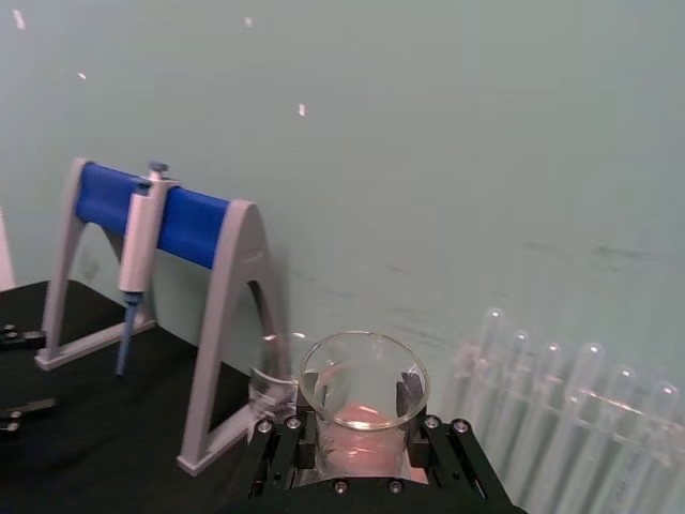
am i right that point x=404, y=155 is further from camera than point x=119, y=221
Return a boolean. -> False
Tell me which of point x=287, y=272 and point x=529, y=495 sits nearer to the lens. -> Point x=529, y=495.
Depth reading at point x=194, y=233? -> 0.428 meters.
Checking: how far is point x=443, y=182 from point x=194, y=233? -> 0.250 meters.
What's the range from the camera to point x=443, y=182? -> 0.376 meters.
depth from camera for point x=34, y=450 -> 0.434 meters.
